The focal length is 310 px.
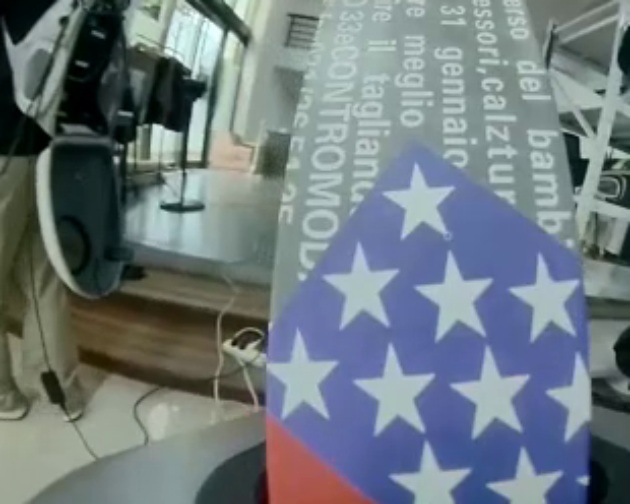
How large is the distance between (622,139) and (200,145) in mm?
5755

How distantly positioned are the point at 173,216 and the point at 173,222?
19.1 centimetres

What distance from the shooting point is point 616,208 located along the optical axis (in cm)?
83.8

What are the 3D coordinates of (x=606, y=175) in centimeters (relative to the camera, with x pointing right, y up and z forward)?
(135.7, 37.3, 99.3)

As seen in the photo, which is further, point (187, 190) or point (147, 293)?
point (187, 190)

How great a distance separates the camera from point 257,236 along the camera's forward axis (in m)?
2.37

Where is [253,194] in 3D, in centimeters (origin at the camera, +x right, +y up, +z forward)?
(-78.1, 70.6, 394.9)

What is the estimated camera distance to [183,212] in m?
2.80

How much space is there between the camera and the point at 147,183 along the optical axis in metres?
3.51

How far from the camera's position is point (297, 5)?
6.31 metres

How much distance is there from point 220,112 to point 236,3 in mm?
2020

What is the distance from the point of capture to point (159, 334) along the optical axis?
1474 mm

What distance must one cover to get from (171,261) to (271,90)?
605.3cm

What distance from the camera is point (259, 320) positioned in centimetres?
154.0

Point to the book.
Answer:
[431,322]

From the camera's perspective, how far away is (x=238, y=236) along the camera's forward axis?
232.1cm
